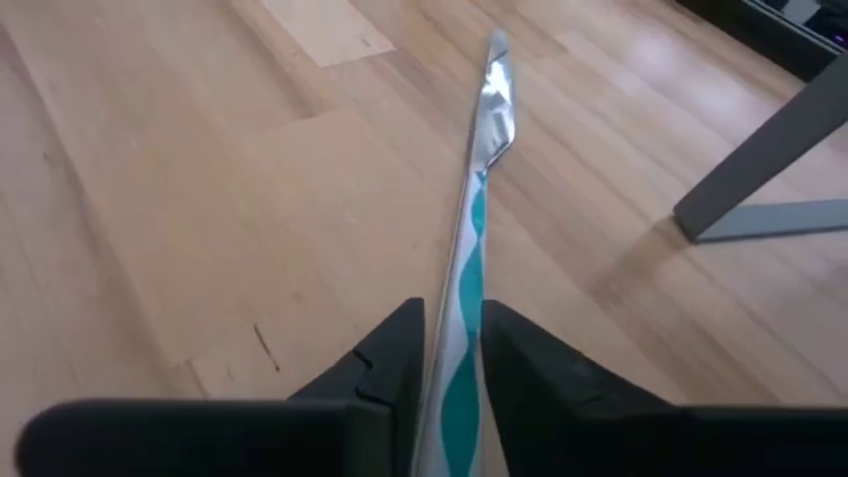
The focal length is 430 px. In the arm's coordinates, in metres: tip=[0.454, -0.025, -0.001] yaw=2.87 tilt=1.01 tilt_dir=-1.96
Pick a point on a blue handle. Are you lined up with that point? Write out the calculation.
Blue handle: at (465, 259)
Where the gripper would land if it went straight down: (456, 322)
Gap right in the picture ≈ 0.004 m
Gap up in the picture ≈ 0.022 m
Picture right, in the arm's axes = (cos(yaw), sin(yaw)) = (cos(2.87), sin(2.87)) = (-0.963, 0.268)
Picture up, in the arm's axes = (-sin(yaw), cos(yaw)) = (-0.268, -0.963)
Move = gap right * picture right + gap up * picture up = 0.004 * (-0.963, 0.268) + 0.022 * (-0.268, -0.963) = (-0.010, -0.020) m
Goal = tip + move = (0.454, -0.025) + (-0.010, -0.020) = (0.444, -0.045) m
Distance to move = sqrt((-0.010)^2 + (-0.020)^2) = 0.022 m
Lined up (within 0.02 m)? 0.022 >= 0.02, so no
